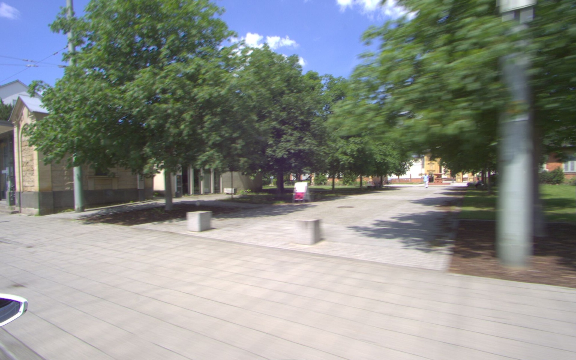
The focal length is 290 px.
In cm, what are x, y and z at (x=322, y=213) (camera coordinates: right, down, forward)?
(131, 104, 1142)

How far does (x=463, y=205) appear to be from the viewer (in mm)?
13711

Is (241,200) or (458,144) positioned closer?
(458,144)

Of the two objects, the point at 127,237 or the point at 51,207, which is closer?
the point at 127,237

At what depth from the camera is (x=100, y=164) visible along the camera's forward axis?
36.9 feet

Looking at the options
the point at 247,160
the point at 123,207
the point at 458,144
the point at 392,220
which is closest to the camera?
the point at 458,144

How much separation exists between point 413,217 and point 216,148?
7.13 metres

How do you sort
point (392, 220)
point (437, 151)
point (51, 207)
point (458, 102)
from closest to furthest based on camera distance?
point (458, 102) < point (437, 151) < point (392, 220) < point (51, 207)

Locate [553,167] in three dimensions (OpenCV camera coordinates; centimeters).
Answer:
(3419, -223, 3793)

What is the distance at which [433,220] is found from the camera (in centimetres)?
926

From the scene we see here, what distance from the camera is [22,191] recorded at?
14593 mm

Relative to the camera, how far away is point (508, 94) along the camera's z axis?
4.51m

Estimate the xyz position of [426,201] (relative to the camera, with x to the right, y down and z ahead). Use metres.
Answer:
(7.59, 0.86, 16.14)

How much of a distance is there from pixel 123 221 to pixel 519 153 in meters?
11.5

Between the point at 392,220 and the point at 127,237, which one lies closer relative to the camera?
the point at 127,237

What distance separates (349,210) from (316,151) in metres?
5.01

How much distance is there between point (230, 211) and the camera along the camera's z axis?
13.6 metres

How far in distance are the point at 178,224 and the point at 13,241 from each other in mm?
4177

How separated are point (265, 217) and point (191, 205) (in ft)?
21.1

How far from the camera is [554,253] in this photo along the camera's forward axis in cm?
511

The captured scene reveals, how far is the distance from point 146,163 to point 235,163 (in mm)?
3488

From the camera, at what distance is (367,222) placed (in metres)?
9.08

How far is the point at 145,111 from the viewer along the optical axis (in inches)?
343
